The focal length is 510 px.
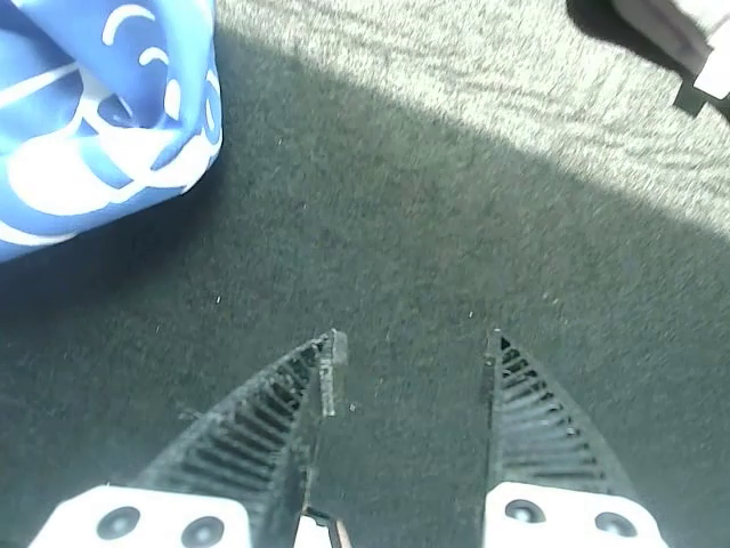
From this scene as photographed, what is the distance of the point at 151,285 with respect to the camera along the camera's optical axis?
217 mm

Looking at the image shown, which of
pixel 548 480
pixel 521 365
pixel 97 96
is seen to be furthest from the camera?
pixel 97 96

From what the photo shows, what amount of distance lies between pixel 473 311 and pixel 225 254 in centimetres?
11.2

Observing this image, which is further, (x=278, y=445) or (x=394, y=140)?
(x=394, y=140)

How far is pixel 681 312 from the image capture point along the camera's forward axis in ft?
0.801

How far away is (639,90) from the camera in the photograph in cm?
23.1

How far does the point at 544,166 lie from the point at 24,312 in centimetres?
23.0

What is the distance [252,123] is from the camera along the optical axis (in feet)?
0.704

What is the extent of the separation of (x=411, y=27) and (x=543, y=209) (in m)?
0.097

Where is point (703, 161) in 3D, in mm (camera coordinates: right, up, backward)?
(150, 52, -237)

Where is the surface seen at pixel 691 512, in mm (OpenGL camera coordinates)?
(156, -118, -255)

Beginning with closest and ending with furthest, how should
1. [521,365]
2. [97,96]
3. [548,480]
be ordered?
[548,480]
[521,365]
[97,96]

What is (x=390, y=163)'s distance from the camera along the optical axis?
22.2 cm

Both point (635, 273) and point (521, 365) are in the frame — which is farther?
point (635, 273)

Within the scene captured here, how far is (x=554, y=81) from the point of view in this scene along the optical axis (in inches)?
8.91

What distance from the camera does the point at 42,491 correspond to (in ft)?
0.721

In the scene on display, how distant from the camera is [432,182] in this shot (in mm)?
225

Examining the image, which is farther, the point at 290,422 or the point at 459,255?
the point at 459,255

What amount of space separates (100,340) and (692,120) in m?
0.278

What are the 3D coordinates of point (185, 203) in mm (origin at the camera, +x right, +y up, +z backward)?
(-80, 29, -215)

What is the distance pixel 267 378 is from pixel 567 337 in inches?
6.61

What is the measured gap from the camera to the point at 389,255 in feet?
0.744

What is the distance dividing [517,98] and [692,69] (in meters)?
0.078
